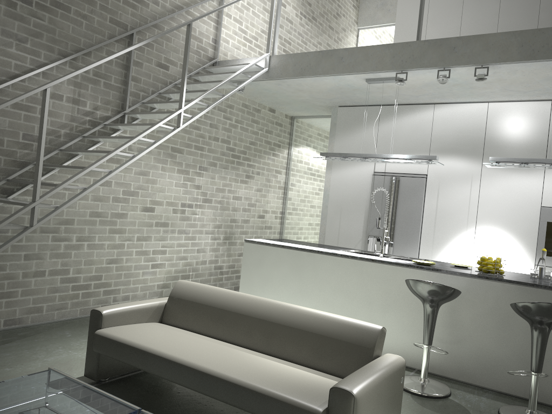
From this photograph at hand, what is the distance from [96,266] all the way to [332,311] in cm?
261

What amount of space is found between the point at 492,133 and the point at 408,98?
1.14 meters

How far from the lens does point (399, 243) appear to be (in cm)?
653

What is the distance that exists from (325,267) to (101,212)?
8.27 feet

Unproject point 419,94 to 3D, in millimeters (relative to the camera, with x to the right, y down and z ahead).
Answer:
(1812, -1430, 6052)

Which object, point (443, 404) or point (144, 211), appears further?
point (144, 211)

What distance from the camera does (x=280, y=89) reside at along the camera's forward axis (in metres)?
6.57

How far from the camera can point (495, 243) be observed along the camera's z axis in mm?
5926

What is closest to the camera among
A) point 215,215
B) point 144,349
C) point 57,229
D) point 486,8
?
point 144,349

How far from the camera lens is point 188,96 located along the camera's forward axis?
18.6ft

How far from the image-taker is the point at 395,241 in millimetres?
6561

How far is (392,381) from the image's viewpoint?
2.79 m

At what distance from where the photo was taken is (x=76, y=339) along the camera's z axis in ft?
14.4

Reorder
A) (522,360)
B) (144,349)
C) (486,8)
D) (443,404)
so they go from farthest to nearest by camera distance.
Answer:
(486,8) > (522,360) > (443,404) > (144,349)

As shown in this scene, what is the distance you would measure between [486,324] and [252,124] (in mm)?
4546

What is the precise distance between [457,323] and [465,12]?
620cm

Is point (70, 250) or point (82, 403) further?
point (70, 250)

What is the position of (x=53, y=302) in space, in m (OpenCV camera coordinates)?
(-2.26, 0.97, 4.86)

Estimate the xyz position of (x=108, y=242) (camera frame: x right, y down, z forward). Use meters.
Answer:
(-1.88, 0.40, 5.36)

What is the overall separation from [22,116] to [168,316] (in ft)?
7.69

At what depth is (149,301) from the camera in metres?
3.82

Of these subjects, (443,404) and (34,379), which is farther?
(443,404)

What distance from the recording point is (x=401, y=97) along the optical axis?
6.33 metres
